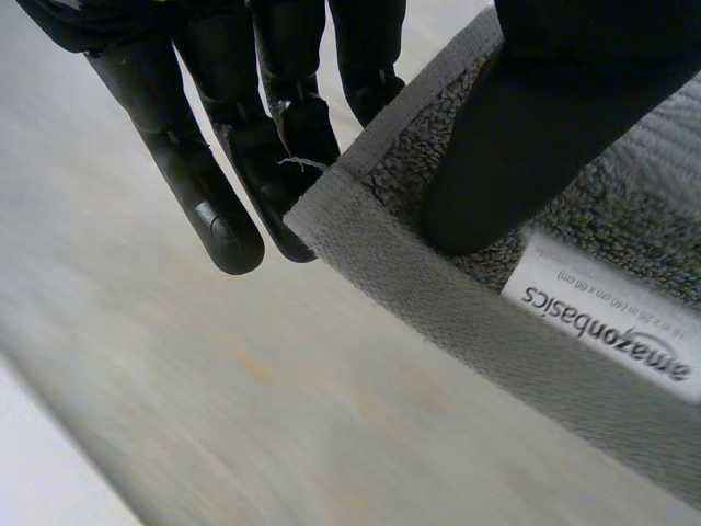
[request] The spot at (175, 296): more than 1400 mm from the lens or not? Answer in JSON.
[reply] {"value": false}
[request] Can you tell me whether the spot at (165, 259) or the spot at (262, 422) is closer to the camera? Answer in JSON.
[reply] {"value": "spot at (262, 422)"}
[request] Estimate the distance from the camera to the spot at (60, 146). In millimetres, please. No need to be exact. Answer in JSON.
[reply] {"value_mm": 780}
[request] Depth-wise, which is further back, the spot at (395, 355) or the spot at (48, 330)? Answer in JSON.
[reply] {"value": "spot at (48, 330)"}
